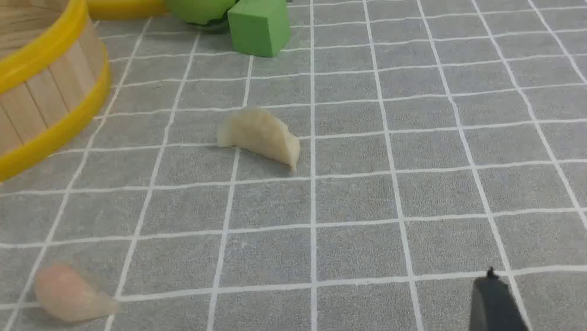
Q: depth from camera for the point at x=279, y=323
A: That's 24.9 centimeters.
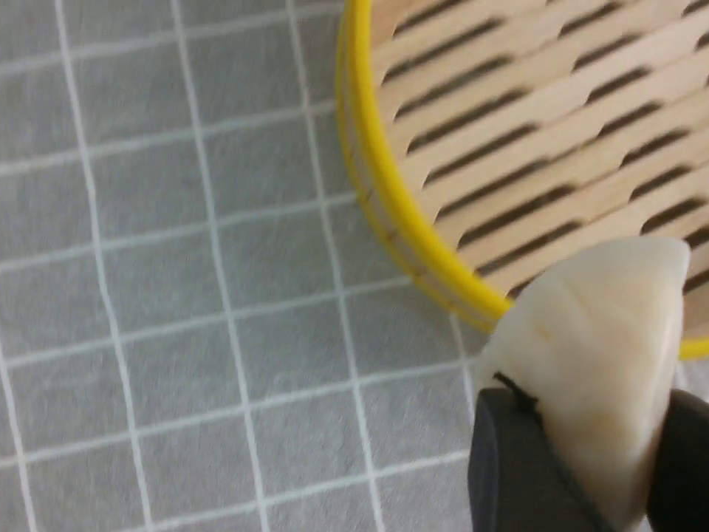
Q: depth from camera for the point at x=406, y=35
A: That's 27.8 centimeters.
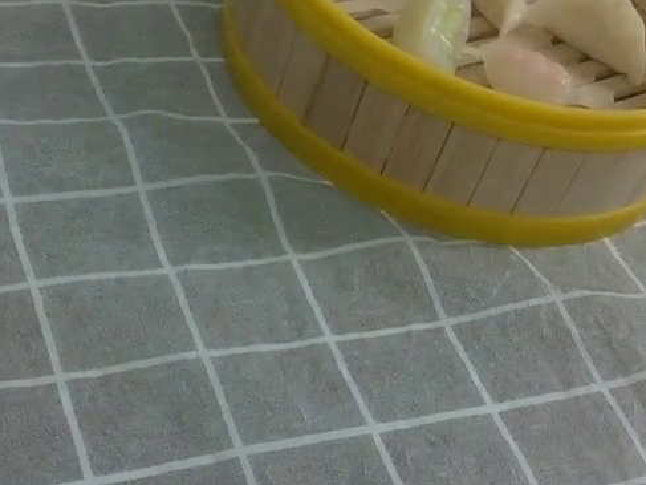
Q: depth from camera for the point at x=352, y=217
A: That's 48.6 centimeters.
